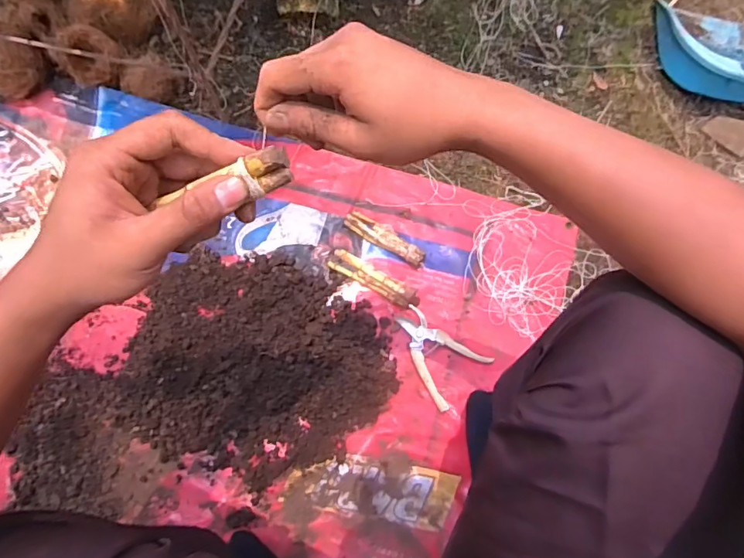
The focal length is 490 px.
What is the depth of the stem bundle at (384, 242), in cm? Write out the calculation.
Opposite edges: (346, 216), (423, 260)
True size across the view ~ 14.5 cm
Size in the image = sqrt((423 - 346)**2 + (260 - 216)**2) = 89 px
Depth = focal length * true size / size in the image = 490 * 14.5 / 89 = 79.8 cm
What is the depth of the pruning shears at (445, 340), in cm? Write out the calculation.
Opposite edges: (410, 304), (444, 412)
True size across the view ~ 17.1 cm
Size in the image = sqrt((444 - 410)**2 + (412 - 304)**2) = 113 px
Depth = focal length * true size / size in the image = 490 * 17.1 / 113 = 74.2 cm
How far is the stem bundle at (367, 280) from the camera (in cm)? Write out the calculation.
Opposite edges: (332, 256), (419, 304)
True size across the view ~ 15.5 cm
Size in the image = sqrt((419 - 332)**2 + (304 - 256)**2) = 99 px
Depth = focal length * true size / size in the image = 490 * 15.5 / 99 = 76.7 cm
